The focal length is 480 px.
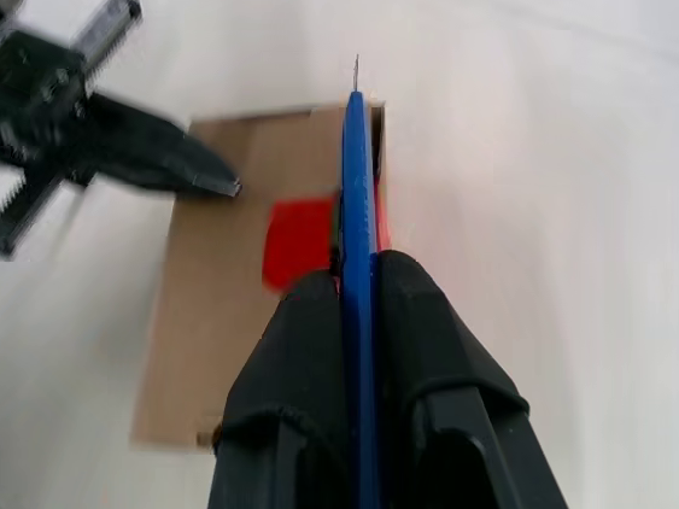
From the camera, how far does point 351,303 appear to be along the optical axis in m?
0.077

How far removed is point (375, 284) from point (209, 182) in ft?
0.367

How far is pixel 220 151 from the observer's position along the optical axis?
0.201 metres

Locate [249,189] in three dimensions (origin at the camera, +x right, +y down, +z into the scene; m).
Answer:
(-0.036, -0.026, 0.186)

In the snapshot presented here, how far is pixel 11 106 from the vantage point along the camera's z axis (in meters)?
0.155

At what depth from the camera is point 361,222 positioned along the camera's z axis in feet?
0.299

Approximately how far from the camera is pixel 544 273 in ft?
0.773

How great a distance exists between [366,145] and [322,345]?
6.0 centimetres

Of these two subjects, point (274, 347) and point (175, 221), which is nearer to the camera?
point (274, 347)

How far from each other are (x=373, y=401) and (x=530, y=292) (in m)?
0.188

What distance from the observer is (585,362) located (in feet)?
0.714

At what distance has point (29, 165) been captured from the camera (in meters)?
0.178

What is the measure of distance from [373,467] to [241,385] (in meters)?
0.021

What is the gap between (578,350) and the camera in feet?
0.722

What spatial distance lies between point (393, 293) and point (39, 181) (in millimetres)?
167

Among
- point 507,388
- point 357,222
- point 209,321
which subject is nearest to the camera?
point 507,388

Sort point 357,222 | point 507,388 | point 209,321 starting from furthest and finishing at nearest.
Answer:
point 209,321 > point 357,222 > point 507,388

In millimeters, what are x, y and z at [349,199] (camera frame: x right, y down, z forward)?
(2, -11, 98)

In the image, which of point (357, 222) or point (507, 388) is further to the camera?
point (357, 222)

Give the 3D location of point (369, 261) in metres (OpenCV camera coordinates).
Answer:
(0.005, 0.001, 0.085)

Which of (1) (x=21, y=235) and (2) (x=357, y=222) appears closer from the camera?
(2) (x=357, y=222)

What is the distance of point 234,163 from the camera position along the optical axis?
0.195 m
